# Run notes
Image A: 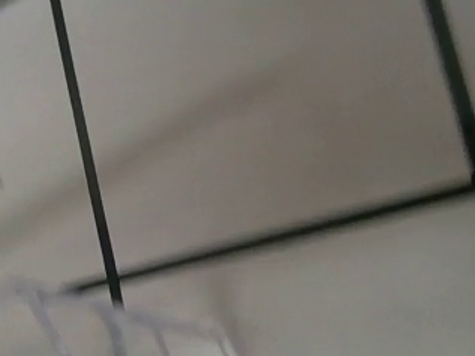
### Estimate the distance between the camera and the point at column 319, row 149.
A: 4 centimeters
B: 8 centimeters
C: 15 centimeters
C

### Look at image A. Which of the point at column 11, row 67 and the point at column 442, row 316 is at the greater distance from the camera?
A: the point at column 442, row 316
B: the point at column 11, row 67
B

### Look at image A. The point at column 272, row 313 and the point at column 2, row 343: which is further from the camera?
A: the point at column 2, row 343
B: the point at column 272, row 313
A

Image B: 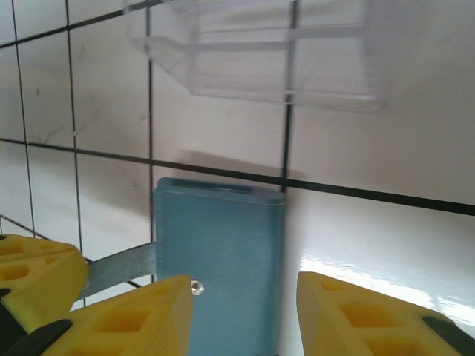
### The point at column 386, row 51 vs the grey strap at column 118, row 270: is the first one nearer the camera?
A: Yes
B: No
A

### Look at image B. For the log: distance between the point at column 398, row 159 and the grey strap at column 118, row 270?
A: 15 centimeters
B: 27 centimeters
A

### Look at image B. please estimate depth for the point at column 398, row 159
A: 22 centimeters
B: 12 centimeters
B

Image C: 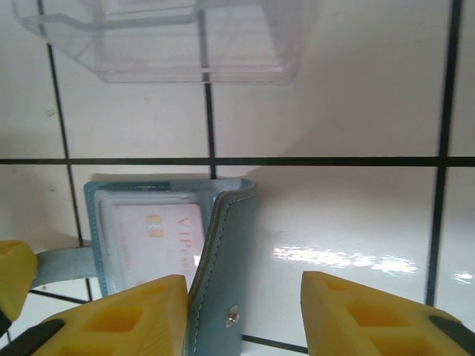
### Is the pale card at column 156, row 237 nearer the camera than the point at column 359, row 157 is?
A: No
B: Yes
A

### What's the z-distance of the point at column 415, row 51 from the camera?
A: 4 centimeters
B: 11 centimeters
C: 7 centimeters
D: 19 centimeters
B

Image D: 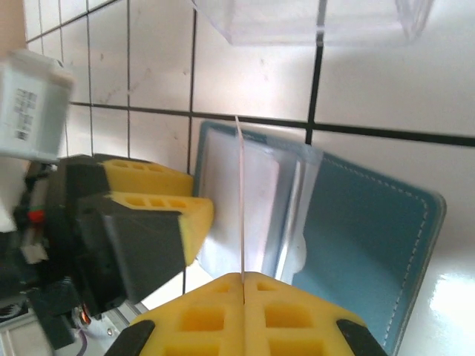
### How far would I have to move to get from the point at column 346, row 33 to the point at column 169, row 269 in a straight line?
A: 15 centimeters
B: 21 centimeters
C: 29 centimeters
A

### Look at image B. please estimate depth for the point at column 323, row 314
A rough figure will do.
7 centimeters

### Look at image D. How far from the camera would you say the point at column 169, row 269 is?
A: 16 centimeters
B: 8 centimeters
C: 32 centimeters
A

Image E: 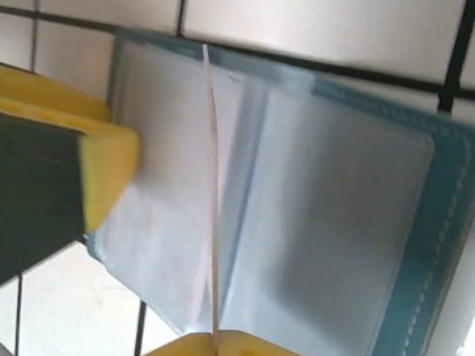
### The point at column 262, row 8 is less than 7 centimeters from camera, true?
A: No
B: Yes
A

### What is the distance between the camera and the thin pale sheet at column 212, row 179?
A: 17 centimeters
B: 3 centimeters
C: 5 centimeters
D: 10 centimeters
A

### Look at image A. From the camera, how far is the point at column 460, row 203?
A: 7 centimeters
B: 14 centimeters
B

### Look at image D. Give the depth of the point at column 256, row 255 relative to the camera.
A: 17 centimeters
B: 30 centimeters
A

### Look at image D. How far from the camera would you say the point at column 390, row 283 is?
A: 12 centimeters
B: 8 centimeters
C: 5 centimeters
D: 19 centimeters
A

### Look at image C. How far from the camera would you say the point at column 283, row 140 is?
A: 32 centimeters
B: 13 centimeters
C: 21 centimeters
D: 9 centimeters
B

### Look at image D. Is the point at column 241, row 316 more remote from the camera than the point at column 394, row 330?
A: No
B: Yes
A

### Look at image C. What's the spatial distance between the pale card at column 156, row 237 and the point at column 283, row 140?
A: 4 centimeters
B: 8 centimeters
B

